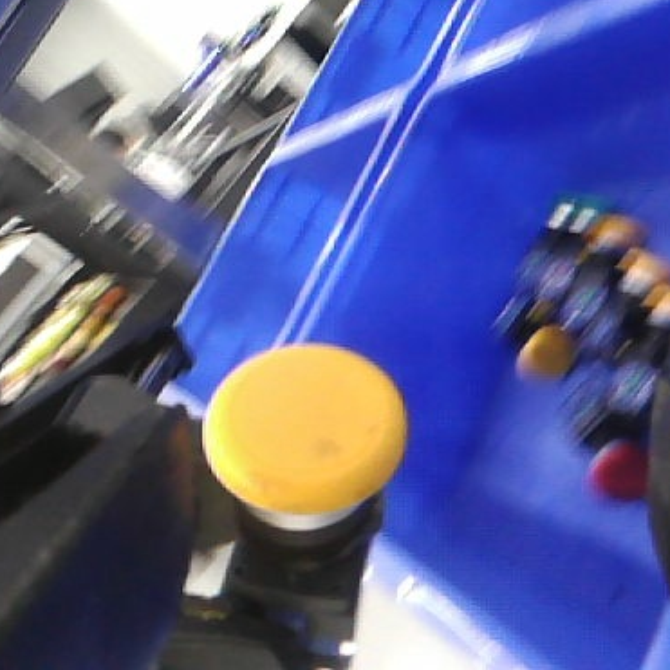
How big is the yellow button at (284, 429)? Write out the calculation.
Actual size ≈ 3.8 cm
Edge pixels: (204, 429), (405, 429)
Size in pixels = 405 - 204 = 201 px
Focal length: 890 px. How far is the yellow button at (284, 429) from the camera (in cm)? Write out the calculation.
Depth = focal length * actual size / size in pixels = 890 * 3.8 / 201 = 16.8 cm
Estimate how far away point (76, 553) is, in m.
0.081
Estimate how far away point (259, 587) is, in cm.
18.5
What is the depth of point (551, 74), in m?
0.570
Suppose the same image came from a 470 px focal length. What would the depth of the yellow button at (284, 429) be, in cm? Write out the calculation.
Depth = focal length * actual size / size in pixels = 470 * 3.8 / 201 = 8.9 cm
